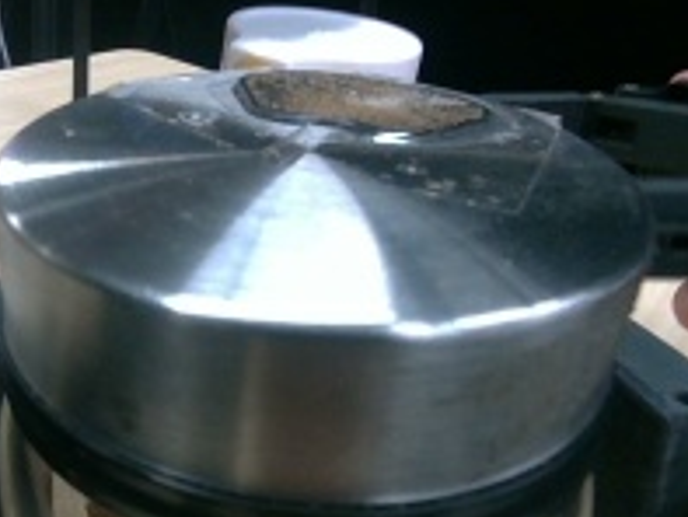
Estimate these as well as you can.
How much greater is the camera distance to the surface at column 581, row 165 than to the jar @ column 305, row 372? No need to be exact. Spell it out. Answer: one inch
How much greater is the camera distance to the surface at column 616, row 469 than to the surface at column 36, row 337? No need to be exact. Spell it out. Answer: one inch
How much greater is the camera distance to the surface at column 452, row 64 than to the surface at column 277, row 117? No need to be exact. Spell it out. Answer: forty-five inches
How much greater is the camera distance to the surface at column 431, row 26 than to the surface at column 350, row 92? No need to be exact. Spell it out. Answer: forty-four inches
